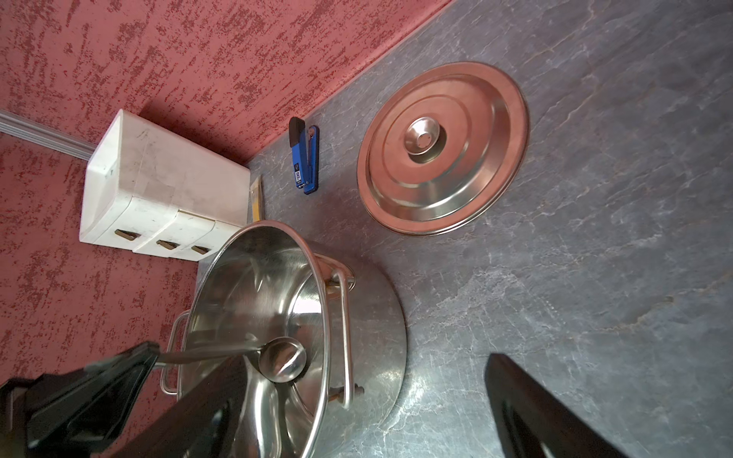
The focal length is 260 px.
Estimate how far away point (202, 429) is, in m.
0.07
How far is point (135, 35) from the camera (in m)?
0.46
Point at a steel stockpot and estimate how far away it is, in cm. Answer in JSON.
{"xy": [276, 288], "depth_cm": 44.4}
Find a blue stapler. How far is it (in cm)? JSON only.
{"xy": [304, 139], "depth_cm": 53.8}
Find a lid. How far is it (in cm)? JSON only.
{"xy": [441, 153], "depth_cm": 36.2}
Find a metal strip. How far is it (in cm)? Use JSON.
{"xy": [77, 148], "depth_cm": 64.5}
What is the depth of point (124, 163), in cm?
48.4
